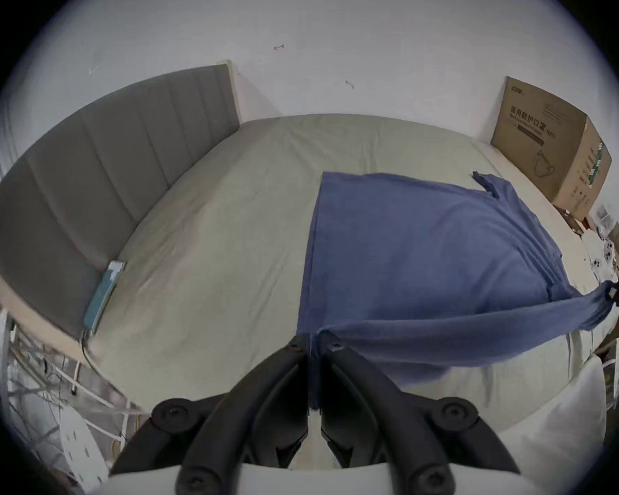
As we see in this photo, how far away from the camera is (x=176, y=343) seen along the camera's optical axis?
0.200 m

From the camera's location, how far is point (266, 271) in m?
0.265

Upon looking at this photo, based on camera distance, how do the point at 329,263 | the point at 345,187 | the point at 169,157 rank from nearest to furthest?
1. the point at 329,263
2. the point at 345,187
3. the point at 169,157

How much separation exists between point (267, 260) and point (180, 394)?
0.218 meters

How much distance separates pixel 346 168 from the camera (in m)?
0.437

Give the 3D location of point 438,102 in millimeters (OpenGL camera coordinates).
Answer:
(674, 774, -705)

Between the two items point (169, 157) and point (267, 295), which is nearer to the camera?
point (267, 295)

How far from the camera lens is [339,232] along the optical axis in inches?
11.94

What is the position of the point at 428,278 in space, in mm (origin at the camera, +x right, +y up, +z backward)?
(165, -42, -238)

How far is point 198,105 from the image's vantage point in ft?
1.729

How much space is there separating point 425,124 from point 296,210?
3.239 ft

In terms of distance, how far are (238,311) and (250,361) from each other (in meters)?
0.066

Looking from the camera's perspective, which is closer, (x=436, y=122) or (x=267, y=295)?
(x=267, y=295)

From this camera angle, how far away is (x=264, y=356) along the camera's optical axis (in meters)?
0.191

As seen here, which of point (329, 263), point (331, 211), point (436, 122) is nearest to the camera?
point (329, 263)

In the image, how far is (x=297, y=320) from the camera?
0.715 feet

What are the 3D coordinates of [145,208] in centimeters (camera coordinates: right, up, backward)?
(-44.1, 10.9, -40.5)

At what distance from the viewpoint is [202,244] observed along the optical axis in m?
0.309

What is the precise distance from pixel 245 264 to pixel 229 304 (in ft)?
0.207

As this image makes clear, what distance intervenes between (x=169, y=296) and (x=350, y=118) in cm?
94.9

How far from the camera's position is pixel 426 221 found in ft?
1.018

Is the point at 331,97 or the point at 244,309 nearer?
the point at 244,309

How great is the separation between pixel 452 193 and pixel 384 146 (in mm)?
273
